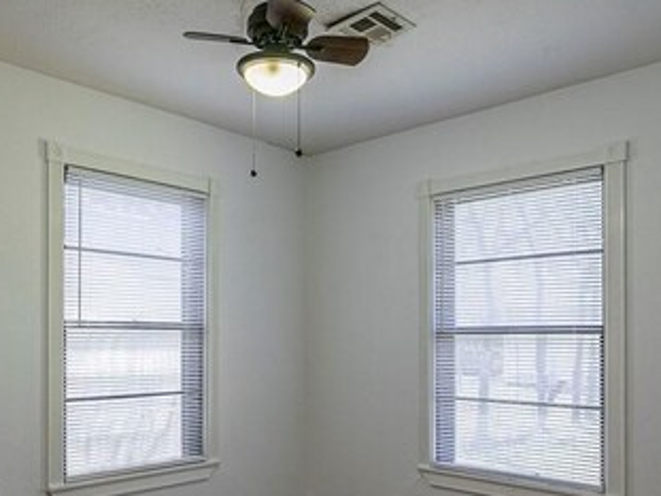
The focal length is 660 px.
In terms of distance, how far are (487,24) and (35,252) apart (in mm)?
2445

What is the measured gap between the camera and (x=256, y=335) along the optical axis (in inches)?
179

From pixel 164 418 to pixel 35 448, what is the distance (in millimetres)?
865

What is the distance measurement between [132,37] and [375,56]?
3.84 ft

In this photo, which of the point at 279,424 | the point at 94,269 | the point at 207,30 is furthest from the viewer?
the point at 279,424

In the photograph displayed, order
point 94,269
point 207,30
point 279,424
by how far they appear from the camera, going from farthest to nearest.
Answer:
point 279,424 → point 94,269 → point 207,30

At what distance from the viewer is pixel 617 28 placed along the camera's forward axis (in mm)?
3248

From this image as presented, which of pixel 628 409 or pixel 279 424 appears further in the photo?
pixel 279 424

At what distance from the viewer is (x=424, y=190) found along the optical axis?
14.5 ft

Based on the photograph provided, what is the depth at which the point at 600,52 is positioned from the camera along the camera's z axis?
349cm

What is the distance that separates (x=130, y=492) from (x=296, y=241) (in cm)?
218

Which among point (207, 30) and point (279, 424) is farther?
point (279, 424)

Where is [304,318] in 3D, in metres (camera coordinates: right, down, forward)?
(-0.21, 0.53, 4.94)

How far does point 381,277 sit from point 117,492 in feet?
7.17

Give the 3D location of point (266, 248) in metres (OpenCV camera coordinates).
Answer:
(-0.47, 0.01, 4.71)

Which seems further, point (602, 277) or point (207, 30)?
point (602, 277)

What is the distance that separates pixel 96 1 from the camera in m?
2.77

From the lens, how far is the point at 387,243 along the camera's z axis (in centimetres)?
455

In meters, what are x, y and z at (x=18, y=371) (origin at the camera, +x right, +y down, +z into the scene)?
(-1.61, 0.63, 3.19)

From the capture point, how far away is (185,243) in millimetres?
4163

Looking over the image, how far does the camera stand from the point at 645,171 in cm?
363

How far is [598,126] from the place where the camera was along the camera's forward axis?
3801 mm

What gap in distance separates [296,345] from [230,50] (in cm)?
233
